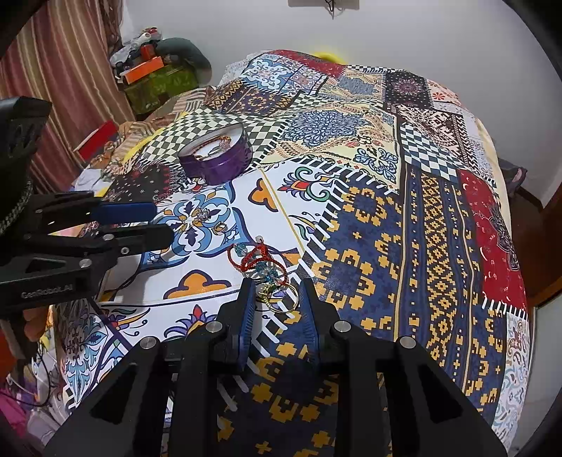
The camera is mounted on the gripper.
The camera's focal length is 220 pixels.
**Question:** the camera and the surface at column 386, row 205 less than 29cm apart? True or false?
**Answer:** true

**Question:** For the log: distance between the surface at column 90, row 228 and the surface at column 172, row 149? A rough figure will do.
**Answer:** 19cm

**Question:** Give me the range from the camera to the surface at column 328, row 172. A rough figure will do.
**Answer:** 20cm

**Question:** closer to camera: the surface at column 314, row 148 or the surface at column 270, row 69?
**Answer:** the surface at column 314, row 148

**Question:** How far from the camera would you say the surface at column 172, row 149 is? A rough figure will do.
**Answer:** 33cm

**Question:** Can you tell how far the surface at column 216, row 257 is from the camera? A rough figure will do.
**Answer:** 14cm

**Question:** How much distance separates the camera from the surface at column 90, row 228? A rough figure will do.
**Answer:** 23cm

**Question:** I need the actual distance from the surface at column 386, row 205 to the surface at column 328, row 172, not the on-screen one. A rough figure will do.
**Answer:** 6cm

